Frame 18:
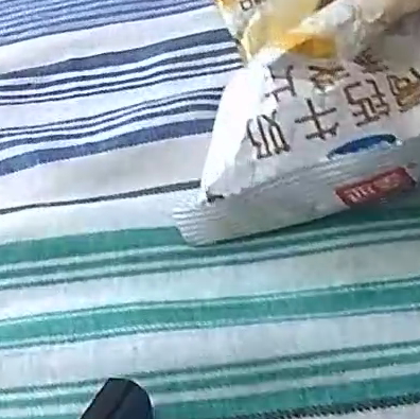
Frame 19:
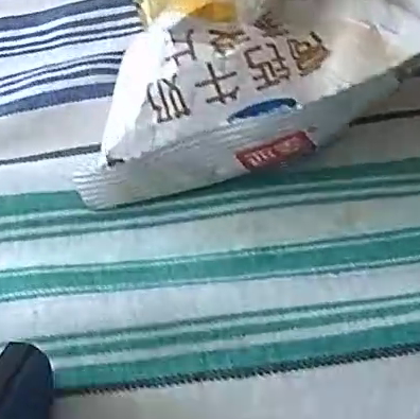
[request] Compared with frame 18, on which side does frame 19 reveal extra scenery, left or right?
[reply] right
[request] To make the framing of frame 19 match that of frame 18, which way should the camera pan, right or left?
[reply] left
